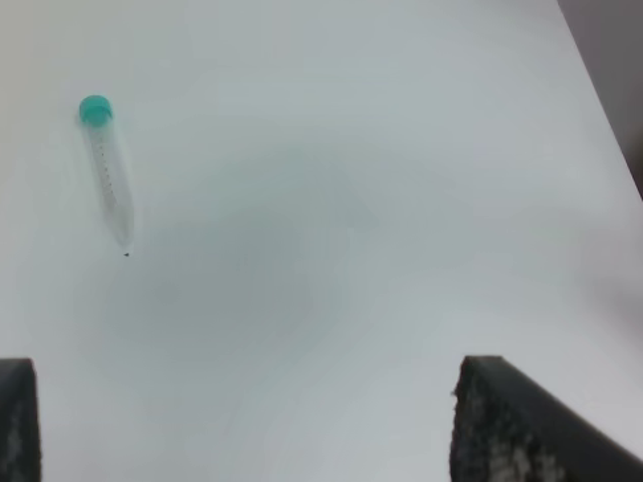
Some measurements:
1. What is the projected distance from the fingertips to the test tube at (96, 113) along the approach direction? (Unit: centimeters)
43.2 centimeters.
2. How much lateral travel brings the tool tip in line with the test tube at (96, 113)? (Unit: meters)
Left: 0.074 meters.
